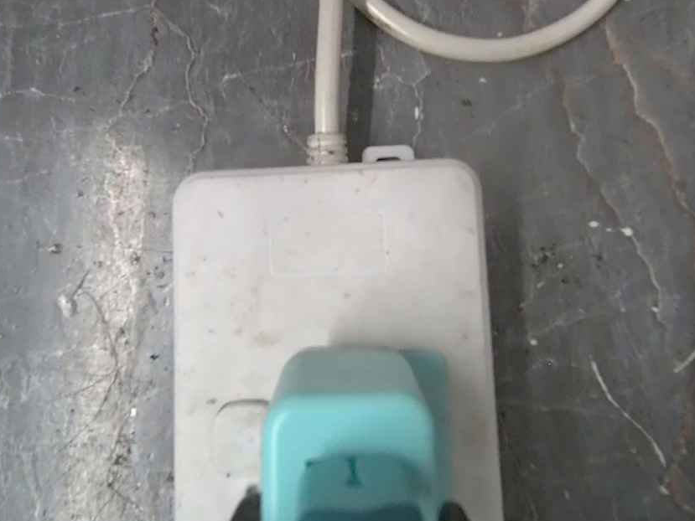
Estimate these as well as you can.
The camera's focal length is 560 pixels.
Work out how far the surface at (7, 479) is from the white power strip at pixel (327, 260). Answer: 11.6 cm
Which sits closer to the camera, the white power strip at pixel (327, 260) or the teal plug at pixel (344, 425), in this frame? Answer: the teal plug
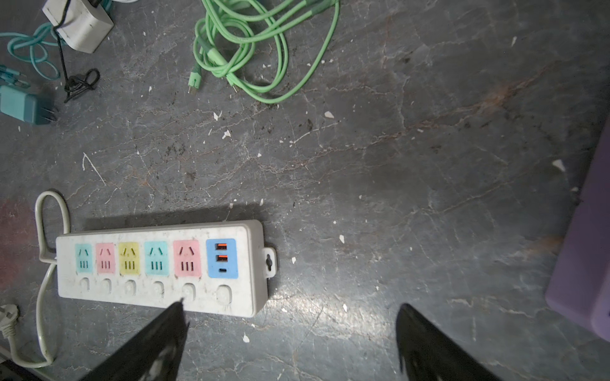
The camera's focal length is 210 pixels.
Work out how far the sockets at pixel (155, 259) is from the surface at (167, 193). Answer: 7.4 cm
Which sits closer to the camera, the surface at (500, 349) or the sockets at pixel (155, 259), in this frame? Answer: the surface at (500, 349)
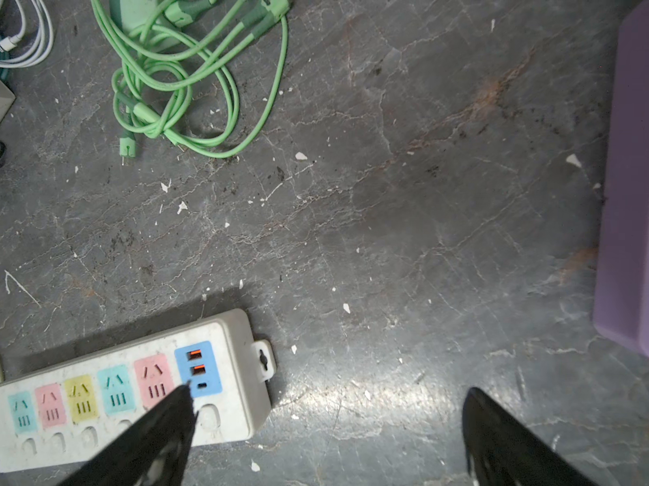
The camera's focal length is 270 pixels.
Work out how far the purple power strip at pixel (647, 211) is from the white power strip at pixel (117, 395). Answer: 34.1 cm
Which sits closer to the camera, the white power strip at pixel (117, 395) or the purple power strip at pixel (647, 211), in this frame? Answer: the purple power strip
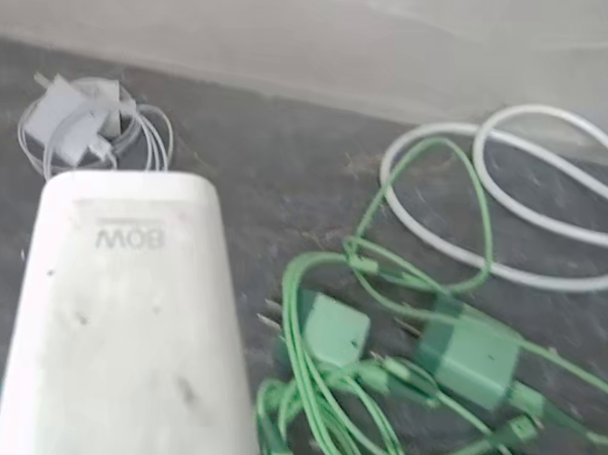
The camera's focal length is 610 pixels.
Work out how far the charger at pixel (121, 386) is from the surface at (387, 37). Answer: 48.0 cm
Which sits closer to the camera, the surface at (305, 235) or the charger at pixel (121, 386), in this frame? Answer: the charger at pixel (121, 386)
